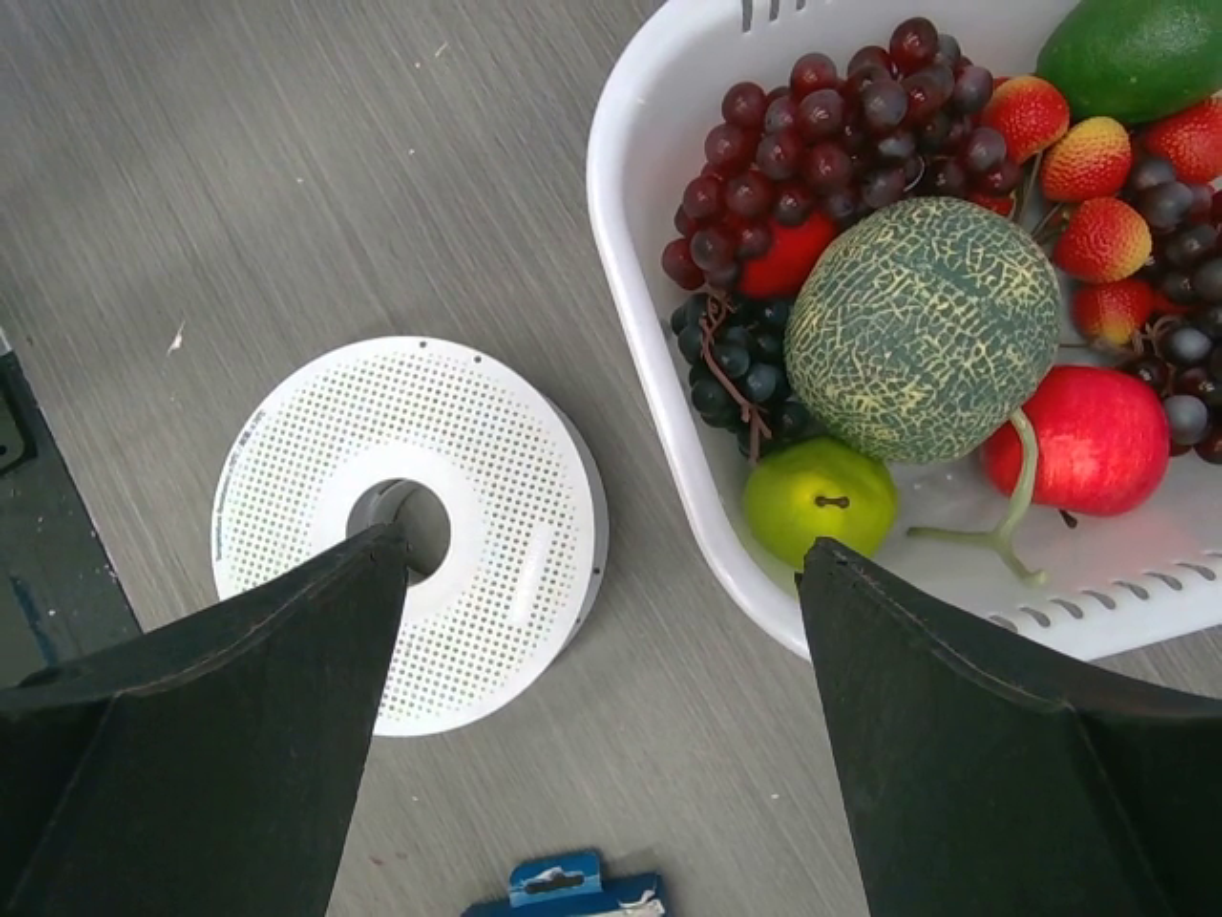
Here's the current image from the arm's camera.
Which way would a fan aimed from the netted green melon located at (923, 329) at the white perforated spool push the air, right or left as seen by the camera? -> left
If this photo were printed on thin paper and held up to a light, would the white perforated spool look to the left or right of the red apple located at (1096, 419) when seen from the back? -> right
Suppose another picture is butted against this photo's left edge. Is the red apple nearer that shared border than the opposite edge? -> no
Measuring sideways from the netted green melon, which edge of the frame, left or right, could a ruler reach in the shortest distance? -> right
